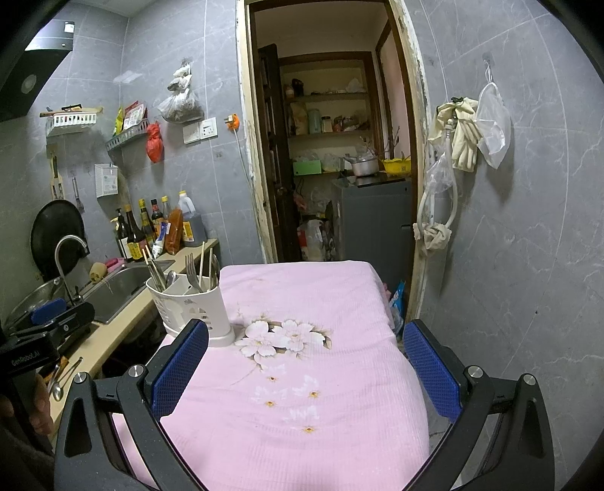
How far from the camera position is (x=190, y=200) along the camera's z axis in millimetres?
907

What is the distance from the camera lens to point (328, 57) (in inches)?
61.57

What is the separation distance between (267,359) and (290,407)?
0.110 m

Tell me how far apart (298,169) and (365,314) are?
1.752 metres

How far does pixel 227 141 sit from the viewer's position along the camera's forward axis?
2.810ft

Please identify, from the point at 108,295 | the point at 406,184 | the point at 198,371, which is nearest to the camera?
the point at 198,371

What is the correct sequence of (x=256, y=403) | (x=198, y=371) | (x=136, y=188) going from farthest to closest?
1. (x=136, y=188)
2. (x=198, y=371)
3. (x=256, y=403)

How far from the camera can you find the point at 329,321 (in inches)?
18.55

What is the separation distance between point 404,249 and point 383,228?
21.4 centimetres

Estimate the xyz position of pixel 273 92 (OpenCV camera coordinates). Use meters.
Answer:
(-0.229, -1.220, 1.421)

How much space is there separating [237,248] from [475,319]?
106.2cm

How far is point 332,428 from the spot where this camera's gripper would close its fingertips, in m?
0.232

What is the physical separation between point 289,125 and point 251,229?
1398 mm

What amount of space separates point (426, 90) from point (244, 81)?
0.754m

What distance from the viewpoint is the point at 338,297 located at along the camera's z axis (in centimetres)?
54.4

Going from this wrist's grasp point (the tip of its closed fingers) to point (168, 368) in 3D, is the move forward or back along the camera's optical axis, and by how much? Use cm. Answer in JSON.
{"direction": "back", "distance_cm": 6.1}

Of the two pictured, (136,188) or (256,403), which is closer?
(256,403)

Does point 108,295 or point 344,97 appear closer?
point 108,295

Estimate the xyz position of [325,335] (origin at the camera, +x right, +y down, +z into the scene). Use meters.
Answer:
(0.042, 0.156, 0.430)

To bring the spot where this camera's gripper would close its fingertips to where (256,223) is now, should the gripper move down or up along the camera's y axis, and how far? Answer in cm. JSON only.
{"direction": "up", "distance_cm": 17.4}

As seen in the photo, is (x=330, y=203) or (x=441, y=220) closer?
(x=441, y=220)

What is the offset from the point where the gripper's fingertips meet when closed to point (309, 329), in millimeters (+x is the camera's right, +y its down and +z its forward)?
(11, 113, 323)

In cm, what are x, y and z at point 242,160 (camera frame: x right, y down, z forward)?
(-25.7, -39.4, 89.1)

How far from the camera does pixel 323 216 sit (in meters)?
2.035

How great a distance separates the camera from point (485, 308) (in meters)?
0.608

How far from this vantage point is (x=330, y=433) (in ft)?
0.786

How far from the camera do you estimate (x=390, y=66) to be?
1253 millimetres
